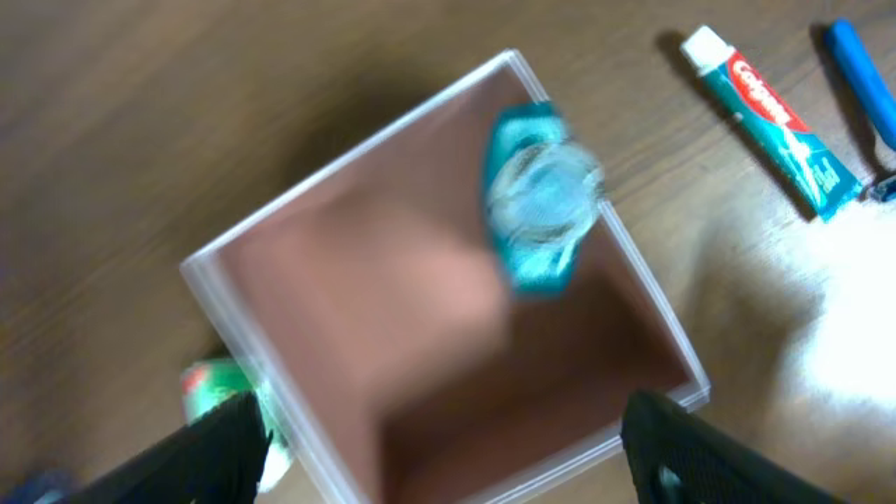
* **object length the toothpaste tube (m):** 0.142
